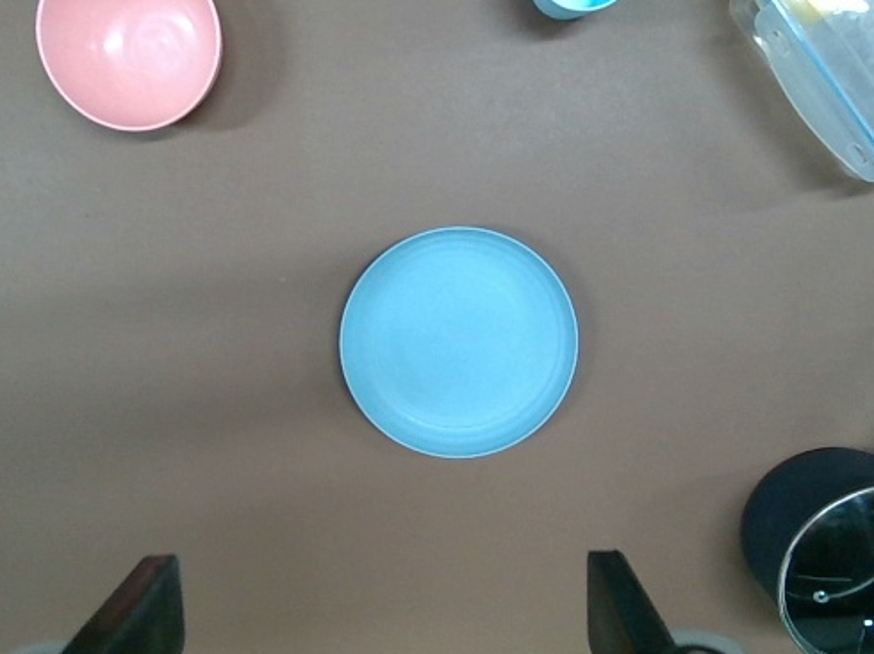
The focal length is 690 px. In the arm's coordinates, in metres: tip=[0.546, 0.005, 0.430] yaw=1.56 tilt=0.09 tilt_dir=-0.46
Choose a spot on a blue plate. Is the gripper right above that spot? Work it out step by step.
Blue plate: pixel (457, 325)
Spot straight below the gripper: (433, 282)
Error right in the image ≈ 0.020 m
Error up in the image ≈ -0.037 m
Image right, in the arm's axes = (cos(yaw), sin(yaw)) = (cos(1.56), sin(1.56)) = (0.011, 1.000)
Image up, in the arm's axes = (-sin(yaw), cos(yaw)) = (-1.000, 0.011)
Move = error right * image right + error up * image up = 0.020 * (0.011, 1.000) + (-0.037) * (-1.000, 0.011) = (0.037, 0.020) m
New position = tip + move = (0.546, 0.005) + (0.037, 0.020) = (0.583, 0.025) m
Length of the move = sqrt(0.037^2 + 0.020^2) = 0.042 m
Lined up (within 0.02 m)? 0.042 >= 0.02, so no
